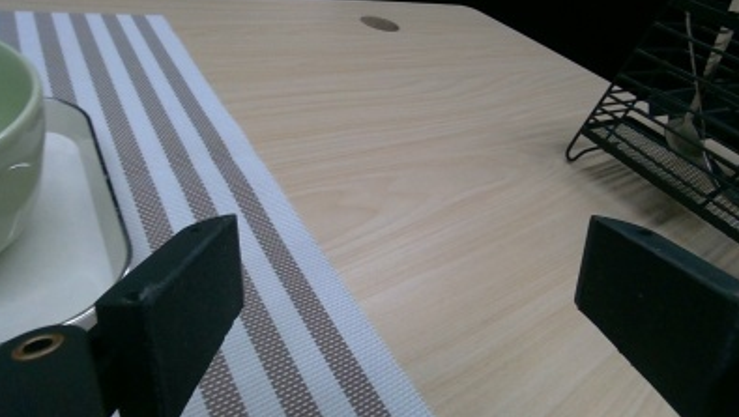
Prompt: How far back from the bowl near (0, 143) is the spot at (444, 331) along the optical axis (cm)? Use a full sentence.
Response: The offset in depth of the spot at (444, 331) relative to the bowl near (0, 143) is 6.6 centimetres.

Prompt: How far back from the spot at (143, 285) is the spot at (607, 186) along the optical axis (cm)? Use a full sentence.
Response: The offset in depth of the spot at (607, 186) relative to the spot at (143, 285) is 25.6 centimetres.

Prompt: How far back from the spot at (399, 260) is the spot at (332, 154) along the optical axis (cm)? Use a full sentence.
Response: The offset in depth of the spot at (332, 154) relative to the spot at (399, 260) is 5.8 centimetres.

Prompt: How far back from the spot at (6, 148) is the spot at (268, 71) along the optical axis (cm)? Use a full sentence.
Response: The offset in depth of the spot at (268, 71) relative to the spot at (6, 148) is 21.5 centimetres.

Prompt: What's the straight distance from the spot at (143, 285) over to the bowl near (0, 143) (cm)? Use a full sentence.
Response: A string stretched from the spot at (143, 285) to the bowl near (0, 143) would measure 9.6 centimetres.

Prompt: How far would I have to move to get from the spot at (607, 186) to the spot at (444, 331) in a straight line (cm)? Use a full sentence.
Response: The segment joining the spot at (607, 186) and the spot at (444, 331) has a length of 21.8 centimetres.

